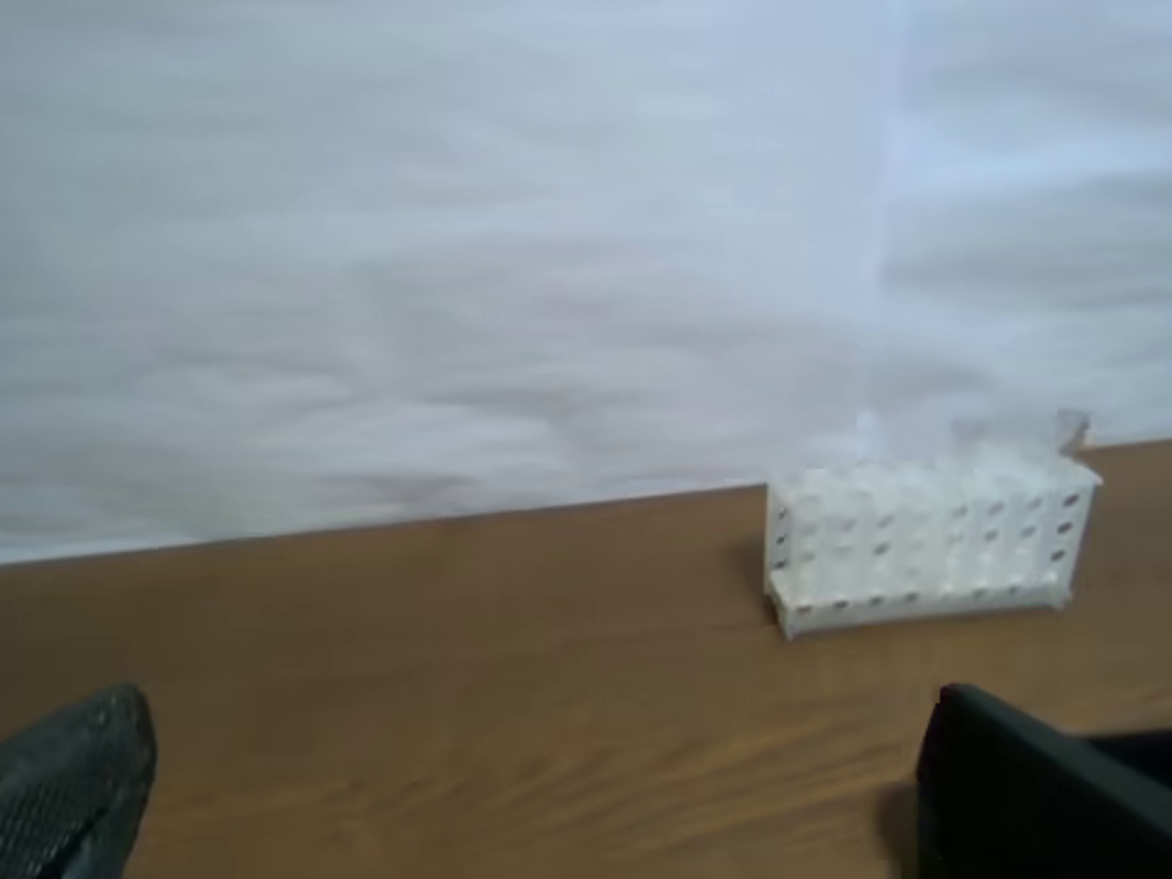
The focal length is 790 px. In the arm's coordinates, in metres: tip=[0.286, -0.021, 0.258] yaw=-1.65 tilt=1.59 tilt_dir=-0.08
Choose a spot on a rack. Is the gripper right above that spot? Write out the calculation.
Rack: pixel (933, 538)
Going straight down, the gripper lands: below the picture
Offset right in the picture ≈ 0.211 m
Offset up in the picture ≈ 0.333 m
Picture right, in the arm's axes = (cos(yaw), sin(yaw)) = (cos(-1.65), sin(-1.65)) = (-0.079, -0.997)
Picture up, in the arm's axes = (-sin(yaw), cos(yaw)) = (0.997, -0.079)
Move = offset right × picture right + offset up × picture up = 0.211 × (-0.079, -0.997) + 0.333 × (0.997, -0.079) = (0.315, -0.237) m
Target = tip + move = (0.286, -0.021) + (0.315, -0.237) = (0.601, -0.258) m
Distance to move = √(0.315² + (-0.237)²) = 0.394 m
Lined up (within 0.02 m)? 0.394 ≥ 0.02, so no
